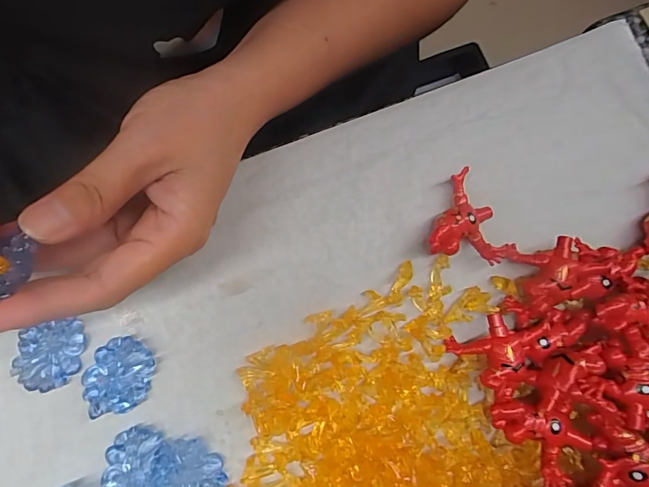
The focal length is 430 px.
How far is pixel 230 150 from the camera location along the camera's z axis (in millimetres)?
181

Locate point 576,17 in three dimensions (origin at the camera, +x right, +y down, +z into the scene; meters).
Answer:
(0.731, -0.662, 1.344)

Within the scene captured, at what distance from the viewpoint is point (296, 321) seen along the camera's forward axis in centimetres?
21.8

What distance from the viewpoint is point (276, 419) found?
20.3 centimetres

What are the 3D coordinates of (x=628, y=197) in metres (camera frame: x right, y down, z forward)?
(0.165, -0.025, 0.252)

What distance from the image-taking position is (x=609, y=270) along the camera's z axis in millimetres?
222

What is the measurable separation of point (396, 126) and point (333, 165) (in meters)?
0.04

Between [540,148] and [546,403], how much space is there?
5.41 inches

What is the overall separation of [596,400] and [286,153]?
181mm

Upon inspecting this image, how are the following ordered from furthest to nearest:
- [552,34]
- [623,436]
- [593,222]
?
[552,34]
[593,222]
[623,436]

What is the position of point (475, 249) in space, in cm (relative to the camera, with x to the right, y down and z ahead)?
(7.7, 0.3, 23.0)

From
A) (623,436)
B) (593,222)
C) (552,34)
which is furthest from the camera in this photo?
(552,34)

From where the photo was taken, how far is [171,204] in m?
0.16

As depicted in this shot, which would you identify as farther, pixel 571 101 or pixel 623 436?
pixel 571 101

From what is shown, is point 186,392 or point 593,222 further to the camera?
point 593,222

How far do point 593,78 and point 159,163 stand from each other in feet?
0.78

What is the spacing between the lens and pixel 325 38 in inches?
8.55

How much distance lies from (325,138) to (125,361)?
15.2 centimetres

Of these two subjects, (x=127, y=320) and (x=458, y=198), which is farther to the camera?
(x=458, y=198)

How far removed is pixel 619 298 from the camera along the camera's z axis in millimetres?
207

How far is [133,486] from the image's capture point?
19.2cm

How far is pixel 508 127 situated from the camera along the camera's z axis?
0.835 feet

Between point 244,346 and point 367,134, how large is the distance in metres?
0.13
